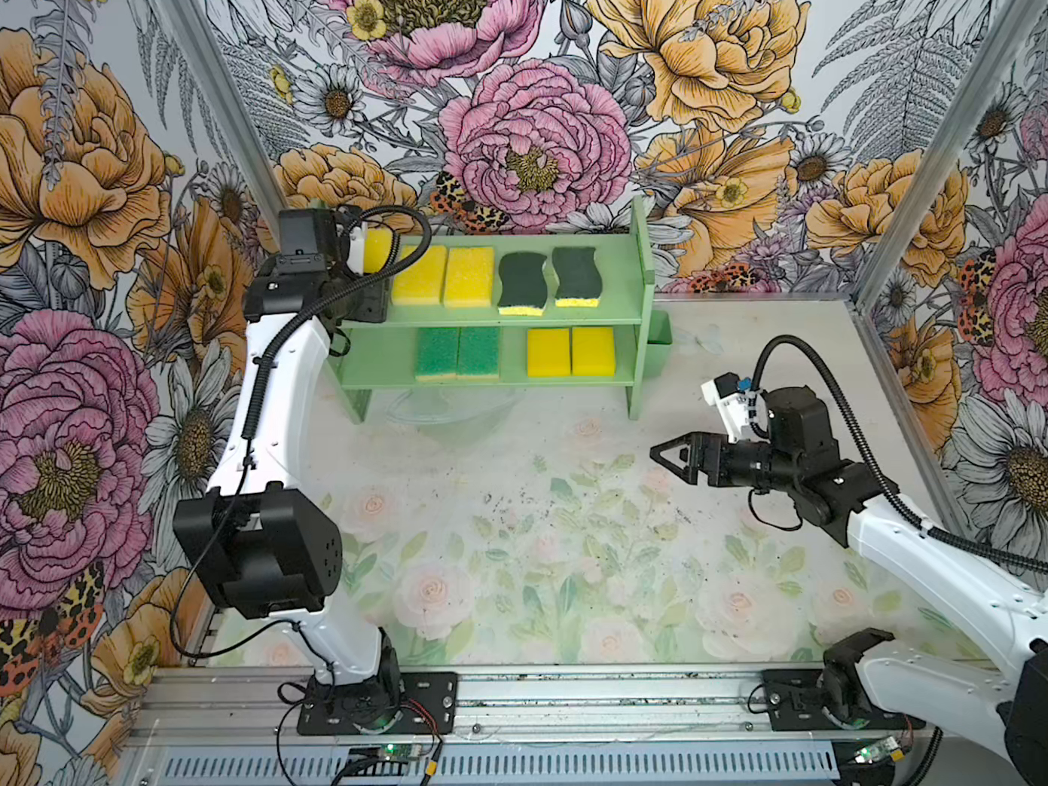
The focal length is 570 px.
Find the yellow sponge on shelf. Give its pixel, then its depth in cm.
(593, 348), 96.2 cm
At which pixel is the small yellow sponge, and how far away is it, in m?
(548, 348), 0.960 m
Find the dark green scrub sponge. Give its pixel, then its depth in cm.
(579, 286), 84.6 cm
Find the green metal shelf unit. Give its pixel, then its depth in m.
(472, 313), 0.834 m
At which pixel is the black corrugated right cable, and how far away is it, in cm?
(759, 383), 73.7 cm
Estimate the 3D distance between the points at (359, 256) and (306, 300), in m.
0.20
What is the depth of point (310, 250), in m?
0.61
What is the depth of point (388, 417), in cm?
105.0
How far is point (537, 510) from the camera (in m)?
0.93
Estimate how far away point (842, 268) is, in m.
1.25
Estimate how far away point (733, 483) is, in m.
0.73
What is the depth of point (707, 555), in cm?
89.0
